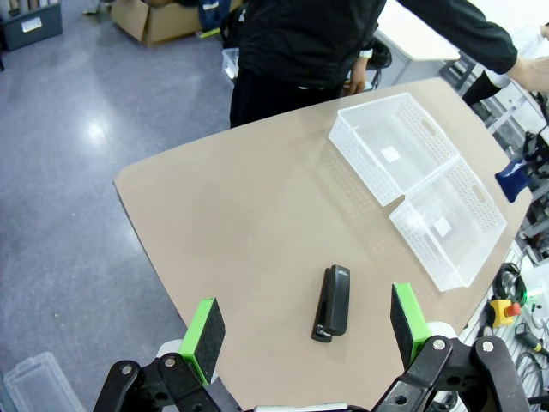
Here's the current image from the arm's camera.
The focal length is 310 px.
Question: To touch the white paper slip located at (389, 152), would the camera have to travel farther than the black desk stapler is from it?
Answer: yes

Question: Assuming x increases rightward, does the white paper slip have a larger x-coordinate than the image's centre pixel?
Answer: yes

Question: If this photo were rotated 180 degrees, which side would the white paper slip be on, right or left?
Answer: left

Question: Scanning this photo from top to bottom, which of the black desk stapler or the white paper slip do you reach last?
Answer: the black desk stapler

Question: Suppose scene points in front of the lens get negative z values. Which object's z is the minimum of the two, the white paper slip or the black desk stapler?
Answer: the white paper slip

